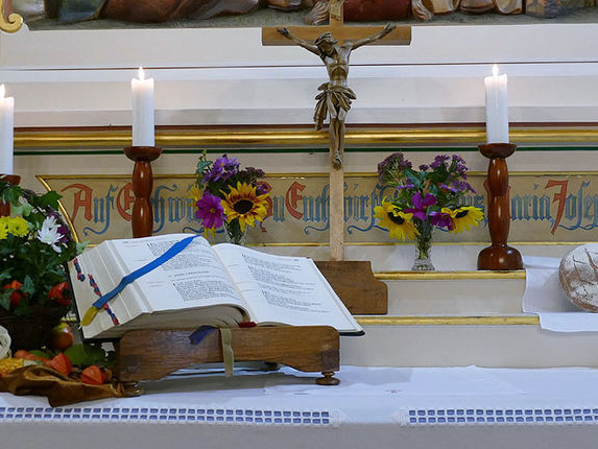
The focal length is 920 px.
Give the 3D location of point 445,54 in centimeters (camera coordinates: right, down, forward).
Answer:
(42, -48, 260)

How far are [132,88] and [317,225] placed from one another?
1.97ft

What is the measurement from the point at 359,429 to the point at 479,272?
890 millimetres

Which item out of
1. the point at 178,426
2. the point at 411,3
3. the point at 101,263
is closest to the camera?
the point at 178,426

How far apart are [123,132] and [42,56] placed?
0.39 m

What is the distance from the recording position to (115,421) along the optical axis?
1.32 metres

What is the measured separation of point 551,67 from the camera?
2559mm

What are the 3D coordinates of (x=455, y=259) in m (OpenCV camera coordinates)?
(0.41, 0.09, 2.42)

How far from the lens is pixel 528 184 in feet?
8.14

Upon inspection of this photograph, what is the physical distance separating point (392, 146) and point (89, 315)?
118cm

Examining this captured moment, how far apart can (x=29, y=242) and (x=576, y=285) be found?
1.14m

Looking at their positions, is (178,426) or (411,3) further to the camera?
(411,3)

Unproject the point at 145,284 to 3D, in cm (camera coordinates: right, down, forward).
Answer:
(-25, 10, 148)

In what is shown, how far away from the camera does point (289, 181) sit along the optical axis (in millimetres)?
2479

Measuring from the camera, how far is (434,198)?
2198 millimetres

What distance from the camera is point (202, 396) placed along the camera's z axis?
1415mm

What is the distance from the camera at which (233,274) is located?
1614 millimetres

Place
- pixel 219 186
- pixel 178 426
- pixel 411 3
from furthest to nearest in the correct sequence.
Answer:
1. pixel 411 3
2. pixel 219 186
3. pixel 178 426

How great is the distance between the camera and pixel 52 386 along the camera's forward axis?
135cm

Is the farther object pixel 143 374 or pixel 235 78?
pixel 235 78

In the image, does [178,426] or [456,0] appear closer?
[178,426]

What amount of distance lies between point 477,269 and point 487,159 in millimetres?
304

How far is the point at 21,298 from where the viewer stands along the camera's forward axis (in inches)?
63.5
